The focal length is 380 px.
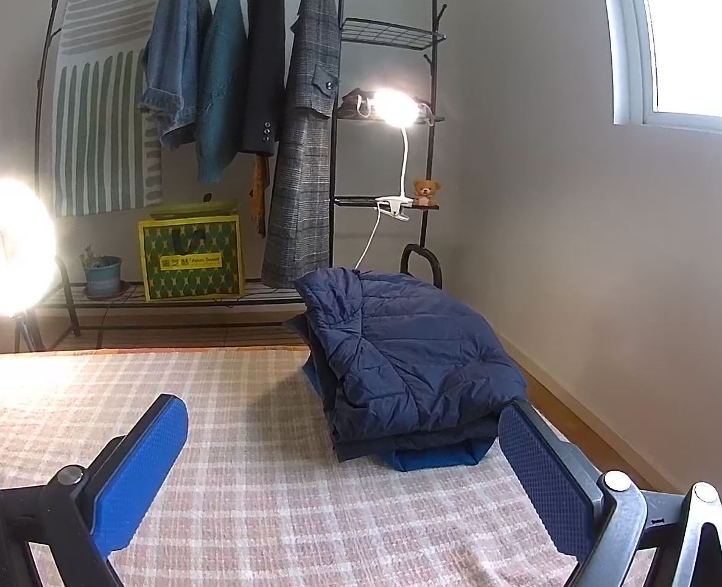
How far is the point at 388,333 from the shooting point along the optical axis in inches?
22.28

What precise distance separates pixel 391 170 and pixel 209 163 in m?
0.83

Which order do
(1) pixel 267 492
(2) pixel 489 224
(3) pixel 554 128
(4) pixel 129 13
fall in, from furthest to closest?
(2) pixel 489 224
(3) pixel 554 128
(4) pixel 129 13
(1) pixel 267 492

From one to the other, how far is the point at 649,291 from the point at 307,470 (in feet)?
3.33

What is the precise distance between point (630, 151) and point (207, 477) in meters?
1.30

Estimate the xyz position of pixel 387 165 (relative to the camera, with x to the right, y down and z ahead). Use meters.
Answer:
(0.113, -0.524, 1.492)

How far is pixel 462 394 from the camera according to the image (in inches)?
18.23

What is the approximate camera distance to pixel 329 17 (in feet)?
2.80

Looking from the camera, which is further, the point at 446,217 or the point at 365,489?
the point at 446,217

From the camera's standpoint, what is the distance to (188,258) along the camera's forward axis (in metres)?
1.15

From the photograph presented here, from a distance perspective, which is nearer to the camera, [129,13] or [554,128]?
[129,13]

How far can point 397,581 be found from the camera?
31.7 centimetres

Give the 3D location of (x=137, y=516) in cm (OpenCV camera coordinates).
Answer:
(-5.4, 5.6, 6.9)

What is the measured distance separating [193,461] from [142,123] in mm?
1069

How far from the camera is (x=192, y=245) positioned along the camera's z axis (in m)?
1.14

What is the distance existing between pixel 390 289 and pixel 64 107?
1.24 m

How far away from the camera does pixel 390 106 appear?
1.02 metres

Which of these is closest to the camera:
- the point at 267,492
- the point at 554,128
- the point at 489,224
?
the point at 267,492

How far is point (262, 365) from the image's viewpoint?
694mm

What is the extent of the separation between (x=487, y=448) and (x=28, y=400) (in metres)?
0.82

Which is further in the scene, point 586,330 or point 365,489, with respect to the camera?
point 586,330

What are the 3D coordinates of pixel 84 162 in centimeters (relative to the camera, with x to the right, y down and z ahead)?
(-93.2, -44.5, 96.7)

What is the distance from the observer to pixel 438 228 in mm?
1902
